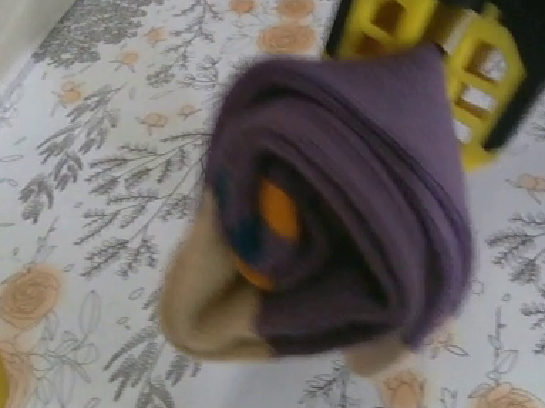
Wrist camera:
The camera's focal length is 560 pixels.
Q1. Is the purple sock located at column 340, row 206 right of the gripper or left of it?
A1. right

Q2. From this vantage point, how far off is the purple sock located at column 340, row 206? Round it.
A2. roughly 11 cm

